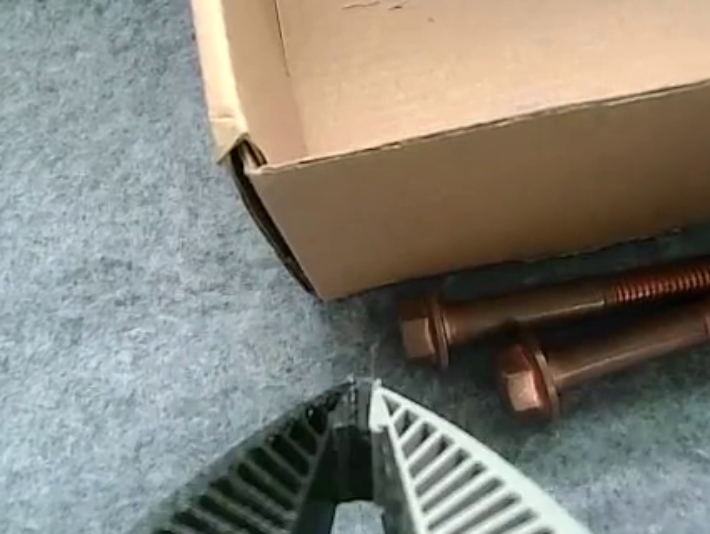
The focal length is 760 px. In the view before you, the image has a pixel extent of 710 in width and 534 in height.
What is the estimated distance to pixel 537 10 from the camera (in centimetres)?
18.0

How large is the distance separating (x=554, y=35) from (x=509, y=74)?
0.015m

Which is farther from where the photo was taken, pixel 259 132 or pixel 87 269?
pixel 87 269

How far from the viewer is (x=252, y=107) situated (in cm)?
12.1

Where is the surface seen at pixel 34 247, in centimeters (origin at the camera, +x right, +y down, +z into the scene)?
(-7.3, -0.4, 17.6)

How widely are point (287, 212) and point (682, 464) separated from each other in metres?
0.091

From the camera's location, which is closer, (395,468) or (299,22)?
(395,468)

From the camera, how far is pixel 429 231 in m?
0.137

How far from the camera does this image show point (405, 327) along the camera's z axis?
0.148m

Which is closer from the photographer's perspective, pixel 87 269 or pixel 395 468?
pixel 395 468

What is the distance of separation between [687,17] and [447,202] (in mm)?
88

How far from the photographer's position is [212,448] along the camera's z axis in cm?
15.3

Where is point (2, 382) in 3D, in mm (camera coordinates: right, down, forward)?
(-75, 25, 165)

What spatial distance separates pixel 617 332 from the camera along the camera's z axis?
148 millimetres

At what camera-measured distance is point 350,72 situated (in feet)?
0.589

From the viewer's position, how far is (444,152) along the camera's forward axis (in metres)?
0.115

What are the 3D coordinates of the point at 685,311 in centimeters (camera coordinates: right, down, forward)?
(6.6, 0.9, 14.8)

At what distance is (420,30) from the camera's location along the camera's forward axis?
0.181 metres

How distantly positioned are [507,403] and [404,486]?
5.2 cm

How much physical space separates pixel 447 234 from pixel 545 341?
0.032 meters
